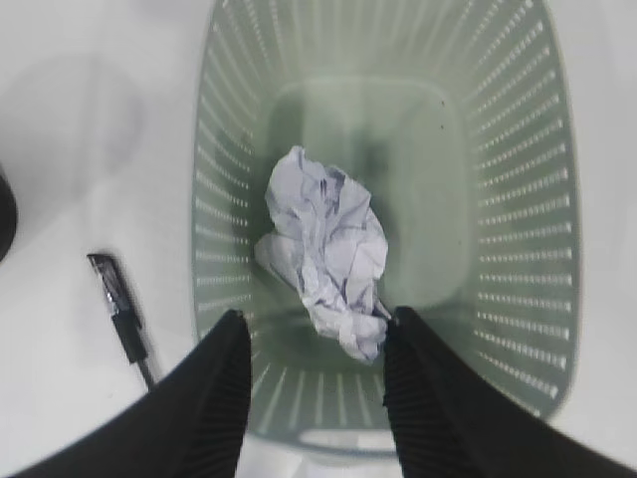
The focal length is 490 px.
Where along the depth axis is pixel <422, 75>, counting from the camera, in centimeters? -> 28.8 centimeters
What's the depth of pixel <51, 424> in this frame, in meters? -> 0.273 meters
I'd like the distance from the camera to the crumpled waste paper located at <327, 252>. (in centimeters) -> 23.5 centimeters
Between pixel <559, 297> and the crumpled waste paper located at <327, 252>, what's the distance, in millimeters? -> 101 millimeters
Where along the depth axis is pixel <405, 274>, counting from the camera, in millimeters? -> 282 millimeters
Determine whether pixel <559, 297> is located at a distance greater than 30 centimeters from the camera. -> nope
